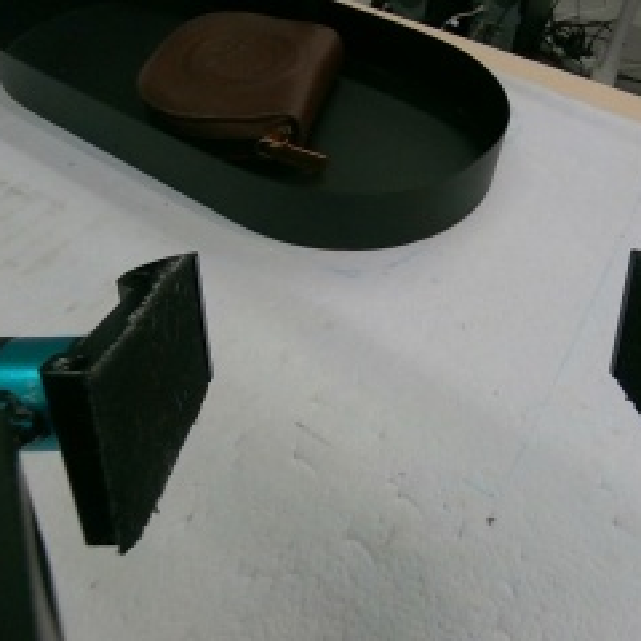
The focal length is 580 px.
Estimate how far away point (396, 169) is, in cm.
27.7
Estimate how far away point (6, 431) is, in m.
0.07
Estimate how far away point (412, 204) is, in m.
0.23
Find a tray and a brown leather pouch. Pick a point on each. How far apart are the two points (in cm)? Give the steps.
Tray: at (409, 126), depth ≈ 30.2 cm
Brown leather pouch: at (239, 73), depth ≈ 26.2 cm
Offset in the image plane ≈ 8.1 cm
Depth offset = 30.2 - 26.2 = 4.0 cm
Straight-line distance = √(offset in the image plane² + depth offset²) = √(8.1² + 4.0²) = 9.0 cm
